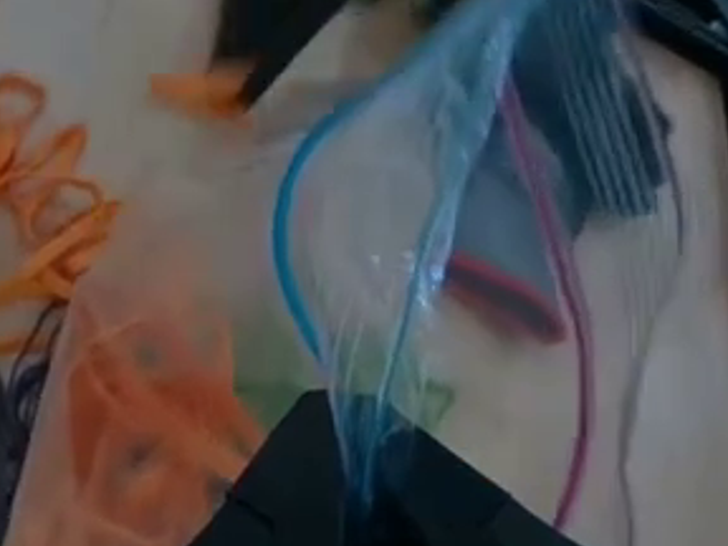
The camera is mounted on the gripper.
Depth estimate for pixel <671, 367>, please. A rough figure will do.
Answer: Looks like 49 cm.
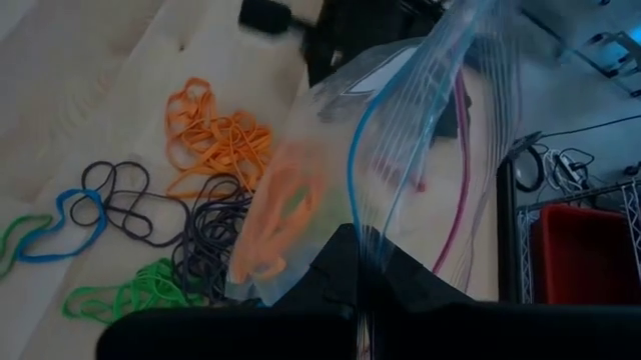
Depth estimate for pixel <205, 94>, please. A rough figure will do.
Answer: Looks like 34 cm.
